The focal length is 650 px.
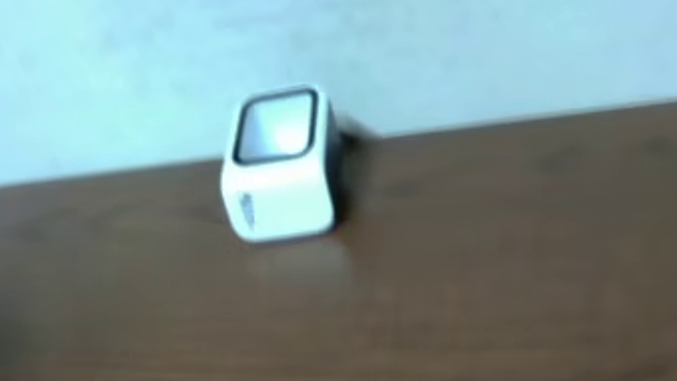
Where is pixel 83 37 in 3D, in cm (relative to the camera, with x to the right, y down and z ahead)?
(-24.7, -15.1, 68.5)

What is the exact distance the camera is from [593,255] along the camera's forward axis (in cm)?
43.8

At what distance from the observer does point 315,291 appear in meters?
0.491

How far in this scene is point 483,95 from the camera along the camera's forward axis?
62.0 centimetres

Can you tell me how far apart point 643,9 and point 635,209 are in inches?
7.65

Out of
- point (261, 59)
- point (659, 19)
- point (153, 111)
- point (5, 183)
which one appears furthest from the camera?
point (5, 183)

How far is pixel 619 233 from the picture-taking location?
1.472 ft

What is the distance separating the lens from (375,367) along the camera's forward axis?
1.351 feet

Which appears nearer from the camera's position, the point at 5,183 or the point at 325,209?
the point at 325,209

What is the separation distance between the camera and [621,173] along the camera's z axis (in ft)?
1.671

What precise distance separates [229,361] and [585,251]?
0.259 metres

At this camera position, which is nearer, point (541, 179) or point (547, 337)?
point (547, 337)

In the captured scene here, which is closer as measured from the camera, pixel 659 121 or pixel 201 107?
pixel 659 121

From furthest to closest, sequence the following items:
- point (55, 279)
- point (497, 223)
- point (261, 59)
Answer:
point (261, 59) → point (55, 279) → point (497, 223)

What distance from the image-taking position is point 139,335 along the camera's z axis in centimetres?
50.7

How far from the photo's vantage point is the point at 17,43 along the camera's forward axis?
706mm

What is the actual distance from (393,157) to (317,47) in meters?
0.127

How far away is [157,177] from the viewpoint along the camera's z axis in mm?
733

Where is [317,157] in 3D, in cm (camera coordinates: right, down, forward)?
(-1.5, -2.6, 52.7)

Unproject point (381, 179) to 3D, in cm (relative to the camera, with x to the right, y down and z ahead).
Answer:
(4.2, -1.0, 60.6)

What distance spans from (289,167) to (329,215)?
5.1cm

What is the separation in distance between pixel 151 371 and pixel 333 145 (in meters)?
0.234

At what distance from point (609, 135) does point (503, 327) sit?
0.254 meters
